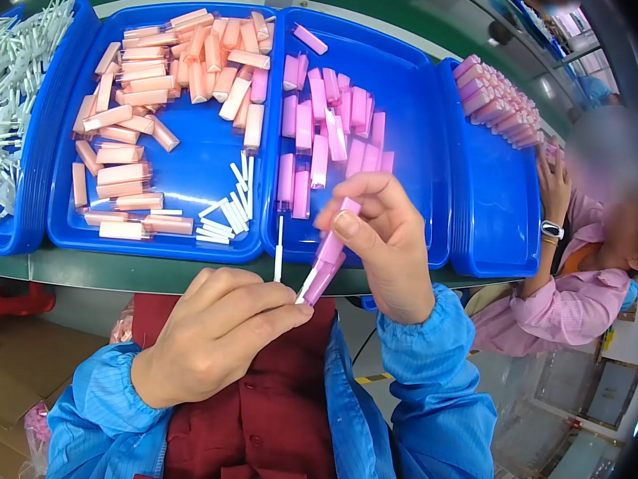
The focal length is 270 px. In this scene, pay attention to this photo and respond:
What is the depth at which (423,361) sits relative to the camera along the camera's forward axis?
0.252m

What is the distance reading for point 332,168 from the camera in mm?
284

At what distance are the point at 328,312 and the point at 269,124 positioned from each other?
1.192 ft

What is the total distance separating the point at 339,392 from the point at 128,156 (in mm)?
325

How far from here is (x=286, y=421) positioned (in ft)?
0.696

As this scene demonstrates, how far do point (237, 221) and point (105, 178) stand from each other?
0.469 feet

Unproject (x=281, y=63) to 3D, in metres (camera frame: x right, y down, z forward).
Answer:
(-0.034, -0.200, 0.259)

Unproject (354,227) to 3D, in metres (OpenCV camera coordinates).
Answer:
(0.024, -0.008, 0.187)

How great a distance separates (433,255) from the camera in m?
0.344

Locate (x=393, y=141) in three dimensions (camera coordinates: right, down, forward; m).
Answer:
(0.115, -0.145, 0.379)

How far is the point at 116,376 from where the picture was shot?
167mm

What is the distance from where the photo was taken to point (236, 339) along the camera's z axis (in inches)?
5.79

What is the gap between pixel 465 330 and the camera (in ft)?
0.732

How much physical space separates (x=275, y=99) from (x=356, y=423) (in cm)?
32.0

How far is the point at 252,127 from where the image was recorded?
10.25 inches

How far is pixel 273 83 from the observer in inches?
9.98

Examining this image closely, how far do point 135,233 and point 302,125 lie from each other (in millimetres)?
203
